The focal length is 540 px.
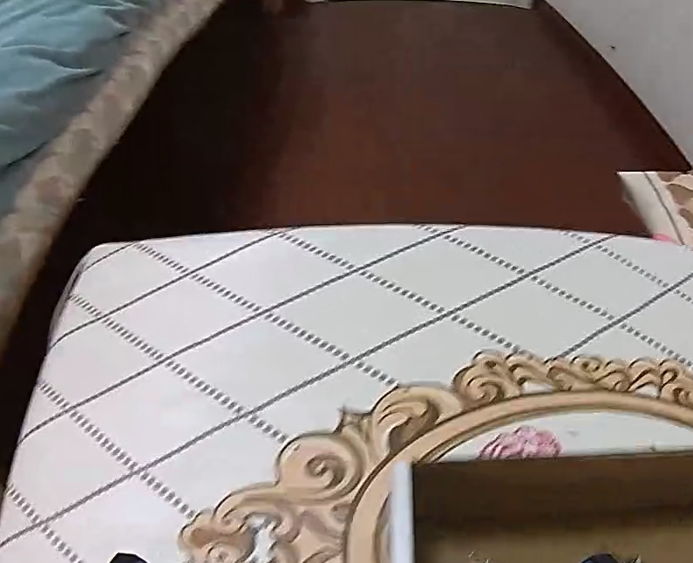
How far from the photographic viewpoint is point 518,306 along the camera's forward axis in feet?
1.007

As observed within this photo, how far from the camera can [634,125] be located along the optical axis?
133.9cm

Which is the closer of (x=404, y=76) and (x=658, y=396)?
(x=658, y=396)

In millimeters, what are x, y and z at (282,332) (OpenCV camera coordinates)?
(-36, 28, 299)

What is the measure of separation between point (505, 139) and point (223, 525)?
122.3cm

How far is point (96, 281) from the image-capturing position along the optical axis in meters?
0.338

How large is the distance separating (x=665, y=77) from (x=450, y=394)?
4.376 ft

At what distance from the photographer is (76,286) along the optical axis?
1.108 ft

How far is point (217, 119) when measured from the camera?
136.8 cm

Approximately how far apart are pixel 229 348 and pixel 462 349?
129 millimetres

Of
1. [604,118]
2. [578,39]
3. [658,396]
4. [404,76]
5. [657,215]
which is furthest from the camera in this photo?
[578,39]

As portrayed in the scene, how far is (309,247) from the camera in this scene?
13.60 inches

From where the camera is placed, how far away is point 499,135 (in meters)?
1.278

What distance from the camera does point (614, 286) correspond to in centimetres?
31.8

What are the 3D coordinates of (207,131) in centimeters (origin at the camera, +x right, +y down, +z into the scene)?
(-35.6, -40.2, 132.6)

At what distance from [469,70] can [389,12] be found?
618mm

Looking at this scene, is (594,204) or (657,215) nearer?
(657,215)

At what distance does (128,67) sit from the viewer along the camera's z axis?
0.637 metres

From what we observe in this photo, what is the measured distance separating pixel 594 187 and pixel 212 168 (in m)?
0.875

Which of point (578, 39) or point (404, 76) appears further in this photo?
point (578, 39)

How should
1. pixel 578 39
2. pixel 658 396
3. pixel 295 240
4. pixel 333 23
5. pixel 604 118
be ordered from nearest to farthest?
pixel 658 396, pixel 295 240, pixel 604 118, pixel 578 39, pixel 333 23

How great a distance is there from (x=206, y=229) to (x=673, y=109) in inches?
45.51

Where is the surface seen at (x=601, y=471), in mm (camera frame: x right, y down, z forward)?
(97, 68, 176)
